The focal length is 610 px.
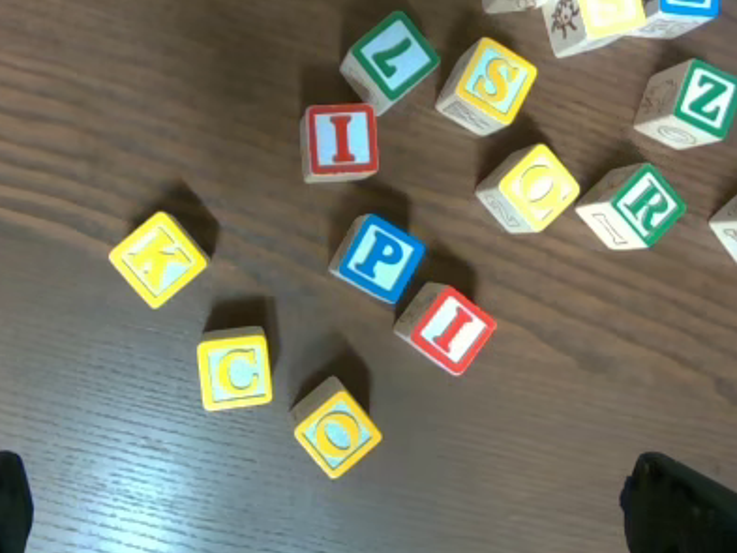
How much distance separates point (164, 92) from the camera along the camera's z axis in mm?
274

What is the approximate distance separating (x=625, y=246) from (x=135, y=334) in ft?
0.785

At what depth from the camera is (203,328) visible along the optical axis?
0.282 metres

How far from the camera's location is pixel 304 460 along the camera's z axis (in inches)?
11.58

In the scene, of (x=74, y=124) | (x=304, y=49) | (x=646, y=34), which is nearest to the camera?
(x=74, y=124)

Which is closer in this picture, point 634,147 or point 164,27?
point 164,27

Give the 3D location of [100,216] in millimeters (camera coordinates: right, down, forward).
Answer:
(-123, -27, 270)

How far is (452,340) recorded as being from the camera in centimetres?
27.5

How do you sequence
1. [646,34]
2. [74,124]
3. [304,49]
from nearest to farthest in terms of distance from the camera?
[74,124] → [304,49] → [646,34]

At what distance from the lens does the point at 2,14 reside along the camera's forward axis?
25.8 centimetres

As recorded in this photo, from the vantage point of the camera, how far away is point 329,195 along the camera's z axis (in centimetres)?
29.1

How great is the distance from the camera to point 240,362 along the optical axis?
0.256 metres

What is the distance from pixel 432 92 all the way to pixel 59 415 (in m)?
0.233

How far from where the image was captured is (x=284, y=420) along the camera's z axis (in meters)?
0.291

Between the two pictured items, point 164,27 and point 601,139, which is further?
point 601,139

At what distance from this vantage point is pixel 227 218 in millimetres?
282

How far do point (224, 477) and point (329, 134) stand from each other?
0.548 ft

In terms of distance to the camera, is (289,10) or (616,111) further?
(616,111)

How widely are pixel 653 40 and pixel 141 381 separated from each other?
0.307m

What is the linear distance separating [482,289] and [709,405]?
0.468 feet

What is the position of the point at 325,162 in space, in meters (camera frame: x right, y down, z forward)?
(-0.019, -0.049, 0.260)

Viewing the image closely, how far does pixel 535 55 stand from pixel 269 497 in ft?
0.834

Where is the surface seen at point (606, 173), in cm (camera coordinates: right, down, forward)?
(12.1, -5.3, 31.9)
